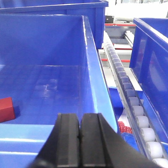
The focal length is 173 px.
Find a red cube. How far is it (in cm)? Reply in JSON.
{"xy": [4, 109], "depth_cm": 34.9}
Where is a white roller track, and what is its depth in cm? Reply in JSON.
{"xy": [135, 108], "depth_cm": 42.7}
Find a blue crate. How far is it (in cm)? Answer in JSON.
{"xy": [86, 52], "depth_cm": 27.1}
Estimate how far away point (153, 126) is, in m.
0.386
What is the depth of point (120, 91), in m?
0.525
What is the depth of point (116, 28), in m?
1.053
